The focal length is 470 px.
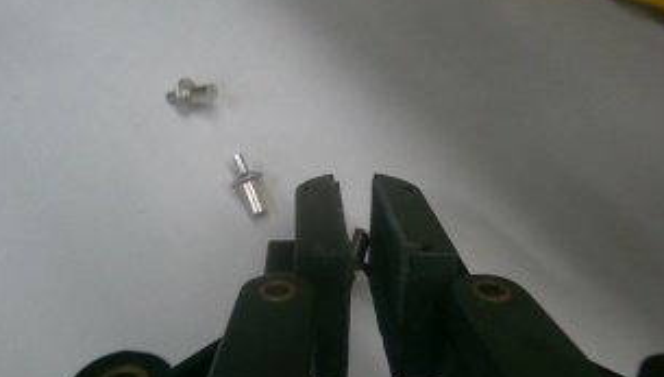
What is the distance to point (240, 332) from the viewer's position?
0.060 m

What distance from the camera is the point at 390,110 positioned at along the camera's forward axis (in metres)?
0.138

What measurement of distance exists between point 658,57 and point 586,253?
2.60 inches

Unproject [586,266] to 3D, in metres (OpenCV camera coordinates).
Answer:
(0.064, 0.020, 0.121)

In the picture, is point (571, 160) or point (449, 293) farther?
point (571, 160)

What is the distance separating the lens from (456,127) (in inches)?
5.32

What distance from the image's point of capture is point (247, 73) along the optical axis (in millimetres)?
142

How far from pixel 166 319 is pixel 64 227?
0.129 ft

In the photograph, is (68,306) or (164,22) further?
(164,22)

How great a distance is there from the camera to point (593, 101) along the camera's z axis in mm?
138

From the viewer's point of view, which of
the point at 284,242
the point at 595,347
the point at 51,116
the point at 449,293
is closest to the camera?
the point at 449,293

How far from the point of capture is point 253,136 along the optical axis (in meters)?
0.135

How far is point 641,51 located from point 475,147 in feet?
0.196

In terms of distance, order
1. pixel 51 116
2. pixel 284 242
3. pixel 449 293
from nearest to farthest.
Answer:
pixel 449 293, pixel 284 242, pixel 51 116

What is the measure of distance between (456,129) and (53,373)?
123 millimetres

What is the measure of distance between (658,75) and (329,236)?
11.9 centimetres

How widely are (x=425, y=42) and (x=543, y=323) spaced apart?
0.103 m

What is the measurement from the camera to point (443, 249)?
0.243 ft

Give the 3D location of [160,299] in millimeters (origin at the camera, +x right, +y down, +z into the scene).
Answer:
(-44, 28, 118)

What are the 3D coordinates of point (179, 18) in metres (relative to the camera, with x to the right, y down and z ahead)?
(-0.049, -0.054, 0.149)

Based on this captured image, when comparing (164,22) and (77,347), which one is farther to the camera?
(164,22)

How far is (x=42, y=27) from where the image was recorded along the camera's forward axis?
5.85 inches

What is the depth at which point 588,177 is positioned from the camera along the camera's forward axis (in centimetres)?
12.9
